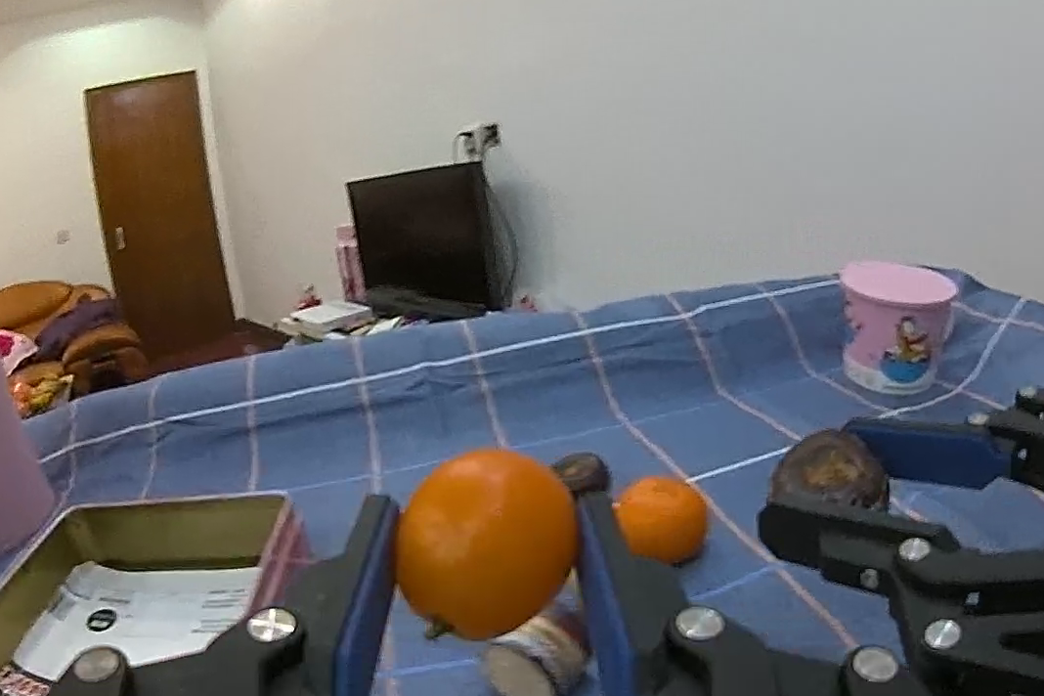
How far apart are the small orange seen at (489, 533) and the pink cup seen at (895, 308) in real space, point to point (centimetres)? 40.5 centimetres.
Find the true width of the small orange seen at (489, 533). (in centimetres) 3.3 centimetres.
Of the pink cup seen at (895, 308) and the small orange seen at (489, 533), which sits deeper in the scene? The pink cup.
